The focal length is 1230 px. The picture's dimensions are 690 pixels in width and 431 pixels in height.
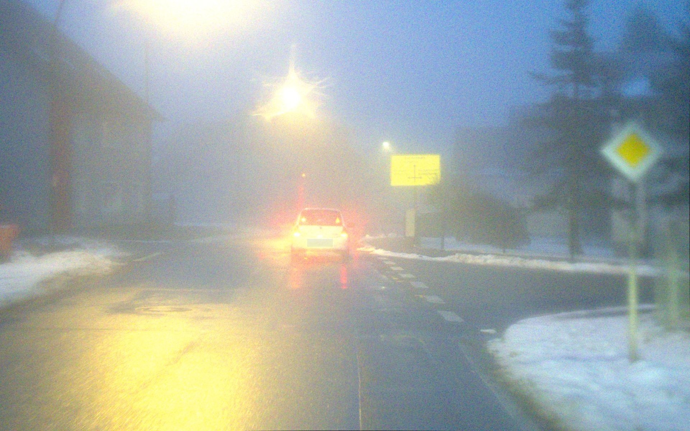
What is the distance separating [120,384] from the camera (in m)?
10.1

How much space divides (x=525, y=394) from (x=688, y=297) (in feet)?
11.4

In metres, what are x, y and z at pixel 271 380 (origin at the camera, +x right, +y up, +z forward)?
(-0.60, -1.42, 10.34)

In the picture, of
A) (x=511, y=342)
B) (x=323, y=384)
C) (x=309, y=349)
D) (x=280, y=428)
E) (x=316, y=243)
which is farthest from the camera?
(x=316, y=243)

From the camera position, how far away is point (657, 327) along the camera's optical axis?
14.0 m

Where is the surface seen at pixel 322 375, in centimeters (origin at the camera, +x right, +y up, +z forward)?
(-18, -145, 1091)

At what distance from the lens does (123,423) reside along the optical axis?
854cm

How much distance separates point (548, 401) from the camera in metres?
9.23

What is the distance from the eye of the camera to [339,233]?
32567mm

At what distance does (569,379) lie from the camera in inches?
406

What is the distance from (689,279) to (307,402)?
16.7ft

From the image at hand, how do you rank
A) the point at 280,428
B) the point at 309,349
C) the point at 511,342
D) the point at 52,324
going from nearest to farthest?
the point at 280,428 → the point at 309,349 → the point at 511,342 → the point at 52,324

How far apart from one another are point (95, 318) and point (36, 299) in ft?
10.0

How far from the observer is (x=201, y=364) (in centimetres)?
1164

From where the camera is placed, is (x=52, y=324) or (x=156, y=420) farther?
(x=52, y=324)

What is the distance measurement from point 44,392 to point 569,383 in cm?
429

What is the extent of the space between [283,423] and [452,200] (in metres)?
59.9

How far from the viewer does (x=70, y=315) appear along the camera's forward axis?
16.2m

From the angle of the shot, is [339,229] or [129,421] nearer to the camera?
[129,421]

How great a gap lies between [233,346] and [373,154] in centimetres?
5535

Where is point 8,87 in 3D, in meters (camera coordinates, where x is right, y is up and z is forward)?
(-12.91, 4.77, 47.54)

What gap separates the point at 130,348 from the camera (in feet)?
41.4

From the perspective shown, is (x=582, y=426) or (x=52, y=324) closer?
(x=582, y=426)
